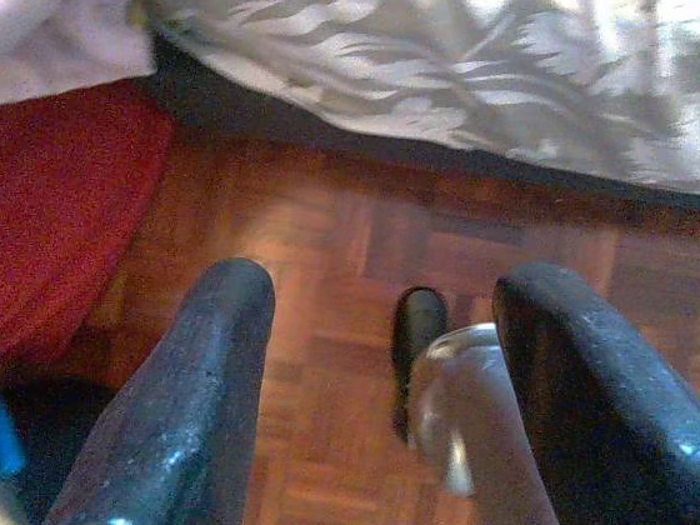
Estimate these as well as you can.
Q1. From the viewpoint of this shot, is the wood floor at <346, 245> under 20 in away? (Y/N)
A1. N

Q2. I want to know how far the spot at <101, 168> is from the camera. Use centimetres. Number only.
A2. 50.4

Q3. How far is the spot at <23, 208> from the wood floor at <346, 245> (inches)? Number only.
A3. 14.5

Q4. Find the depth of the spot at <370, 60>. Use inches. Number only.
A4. 13.9

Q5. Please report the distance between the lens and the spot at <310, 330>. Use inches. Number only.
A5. 26.3

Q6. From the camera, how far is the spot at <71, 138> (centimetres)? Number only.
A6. 44.5

